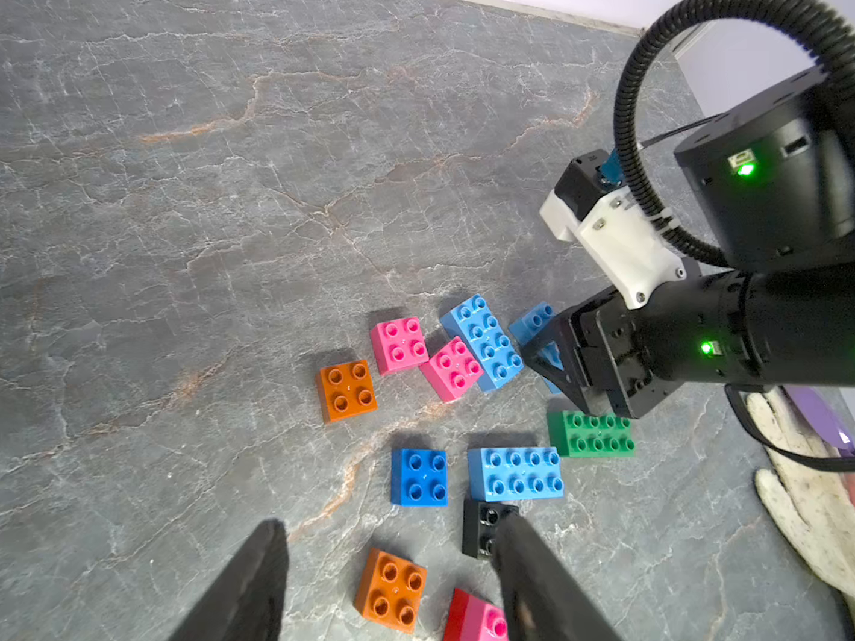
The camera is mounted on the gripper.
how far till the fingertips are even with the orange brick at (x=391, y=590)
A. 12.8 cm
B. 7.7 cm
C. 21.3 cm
B.
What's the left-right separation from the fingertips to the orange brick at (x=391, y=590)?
Right 0.3 cm.
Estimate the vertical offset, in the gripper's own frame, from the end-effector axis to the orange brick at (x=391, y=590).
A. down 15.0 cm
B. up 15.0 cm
A.
